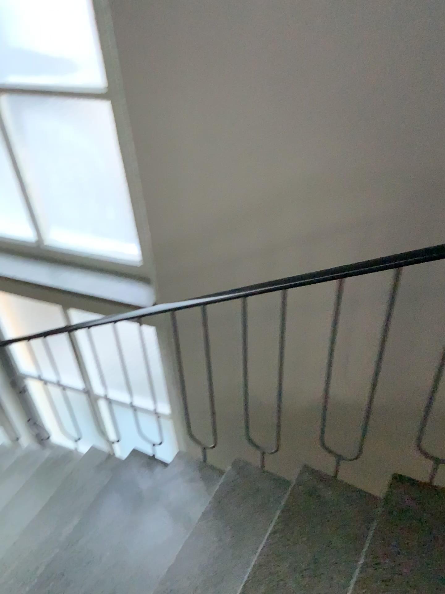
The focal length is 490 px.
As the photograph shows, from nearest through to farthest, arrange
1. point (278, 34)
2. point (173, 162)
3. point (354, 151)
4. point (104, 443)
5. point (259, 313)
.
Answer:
point (278, 34)
point (354, 151)
point (173, 162)
point (259, 313)
point (104, 443)

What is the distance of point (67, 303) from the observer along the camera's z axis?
107 inches

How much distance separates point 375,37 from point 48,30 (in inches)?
51.1

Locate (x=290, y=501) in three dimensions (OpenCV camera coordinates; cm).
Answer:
(24, 74, 175)

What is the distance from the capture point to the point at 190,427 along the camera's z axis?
269cm

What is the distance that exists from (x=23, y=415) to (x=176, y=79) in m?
3.08

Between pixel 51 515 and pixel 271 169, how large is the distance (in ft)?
6.65

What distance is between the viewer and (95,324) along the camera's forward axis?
2.31 meters

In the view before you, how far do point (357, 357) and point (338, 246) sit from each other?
532mm

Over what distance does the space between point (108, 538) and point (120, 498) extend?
21 centimetres

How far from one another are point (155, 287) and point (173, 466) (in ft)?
2.79

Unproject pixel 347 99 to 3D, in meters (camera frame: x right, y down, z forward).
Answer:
(0.37, -0.55, 1.44)

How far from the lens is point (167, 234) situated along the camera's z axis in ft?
6.59

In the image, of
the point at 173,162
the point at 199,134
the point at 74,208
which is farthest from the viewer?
the point at 74,208

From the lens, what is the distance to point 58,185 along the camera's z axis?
95.2 inches

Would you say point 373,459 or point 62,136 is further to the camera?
point 373,459

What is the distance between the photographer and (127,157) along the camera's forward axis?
77.0 inches

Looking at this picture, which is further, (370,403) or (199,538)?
(370,403)

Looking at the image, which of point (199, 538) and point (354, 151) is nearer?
point (354, 151)

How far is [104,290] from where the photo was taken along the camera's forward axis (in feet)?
8.34

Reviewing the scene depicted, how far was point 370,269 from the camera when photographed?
1271mm

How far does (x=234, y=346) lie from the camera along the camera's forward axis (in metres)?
2.28

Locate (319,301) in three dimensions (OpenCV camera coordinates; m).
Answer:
(0.39, 0.04, 1.94)
